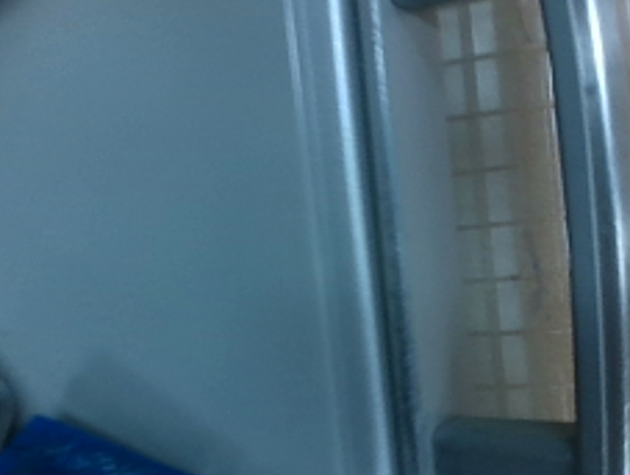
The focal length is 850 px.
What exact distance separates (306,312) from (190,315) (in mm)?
28

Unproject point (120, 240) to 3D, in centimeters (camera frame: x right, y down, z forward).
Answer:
(-4.4, 0.1, 19.5)

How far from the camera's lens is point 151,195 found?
0.19m

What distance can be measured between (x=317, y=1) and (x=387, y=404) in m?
0.09

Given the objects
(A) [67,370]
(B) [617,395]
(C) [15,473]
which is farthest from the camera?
(A) [67,370]

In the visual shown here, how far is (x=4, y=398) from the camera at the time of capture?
0.21 metres

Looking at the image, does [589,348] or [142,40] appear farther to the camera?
[142,40]

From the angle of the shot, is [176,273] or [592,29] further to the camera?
[176,273]

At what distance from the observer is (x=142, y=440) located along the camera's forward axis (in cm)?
19.6

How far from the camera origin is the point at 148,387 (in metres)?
0.20

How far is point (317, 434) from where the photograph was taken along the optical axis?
18.0 cm

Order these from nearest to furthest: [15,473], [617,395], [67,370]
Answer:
[617,395], [15,473], [67,370]

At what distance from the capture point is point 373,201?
179 millimetres

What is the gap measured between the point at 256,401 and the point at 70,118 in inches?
3.05

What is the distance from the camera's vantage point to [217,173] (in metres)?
0.18

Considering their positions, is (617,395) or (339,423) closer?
(617,395)

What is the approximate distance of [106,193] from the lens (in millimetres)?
196

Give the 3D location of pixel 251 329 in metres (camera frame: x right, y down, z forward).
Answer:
(-0.014, 0.020, 0.185)

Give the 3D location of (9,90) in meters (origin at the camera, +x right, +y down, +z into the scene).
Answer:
(-0.071, -0.034, 0.203)

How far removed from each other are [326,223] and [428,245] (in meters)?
0.02

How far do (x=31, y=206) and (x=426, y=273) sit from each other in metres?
0.10

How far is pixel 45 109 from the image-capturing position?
0.20 metres

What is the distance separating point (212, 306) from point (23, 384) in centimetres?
5.6
